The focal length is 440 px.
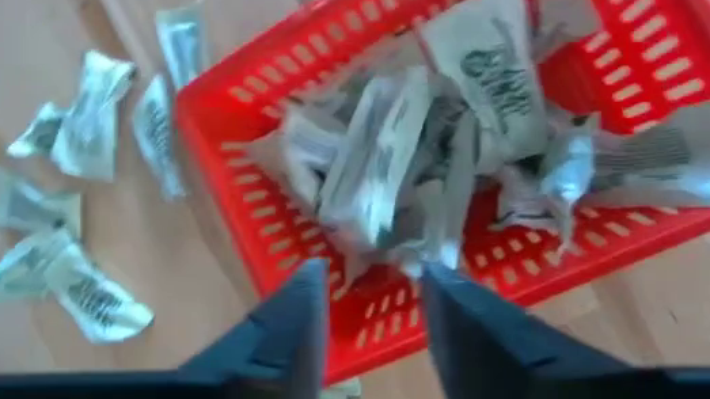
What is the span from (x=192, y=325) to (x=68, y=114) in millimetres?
124

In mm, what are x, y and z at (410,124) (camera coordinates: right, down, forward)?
(20, -27, 158)

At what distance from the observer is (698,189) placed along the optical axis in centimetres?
12.4

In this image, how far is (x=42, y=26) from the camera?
23.3cm

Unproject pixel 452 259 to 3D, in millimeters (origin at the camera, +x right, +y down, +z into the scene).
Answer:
(33, 21, 153)

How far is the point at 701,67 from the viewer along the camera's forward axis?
12.4 cm

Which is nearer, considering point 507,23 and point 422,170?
point 507,23

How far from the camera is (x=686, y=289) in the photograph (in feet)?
0.56

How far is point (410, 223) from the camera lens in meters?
0.17

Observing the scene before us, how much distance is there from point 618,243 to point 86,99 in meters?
0.24

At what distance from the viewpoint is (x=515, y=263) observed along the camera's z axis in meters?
0.15

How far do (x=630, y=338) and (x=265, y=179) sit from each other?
156 millimetres

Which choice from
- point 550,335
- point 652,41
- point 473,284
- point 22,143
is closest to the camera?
point 550,335

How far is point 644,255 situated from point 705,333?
77 millimetres

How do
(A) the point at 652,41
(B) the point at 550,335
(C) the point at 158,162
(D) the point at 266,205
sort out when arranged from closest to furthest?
(B) the point at 550,335, (A) the point at 652,41, (D) the point at 266,205, (C) the point at 158,162

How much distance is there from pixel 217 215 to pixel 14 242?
0.13m

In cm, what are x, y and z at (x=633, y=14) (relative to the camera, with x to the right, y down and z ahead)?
(8.5, -5.6, 13.7)

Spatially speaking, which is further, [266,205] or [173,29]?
[173,29]

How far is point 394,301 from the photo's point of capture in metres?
0.17

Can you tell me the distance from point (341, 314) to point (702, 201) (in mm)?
120

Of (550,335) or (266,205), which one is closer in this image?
(550,335)

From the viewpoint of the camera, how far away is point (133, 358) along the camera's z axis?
0.736 feet

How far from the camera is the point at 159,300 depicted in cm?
22.0
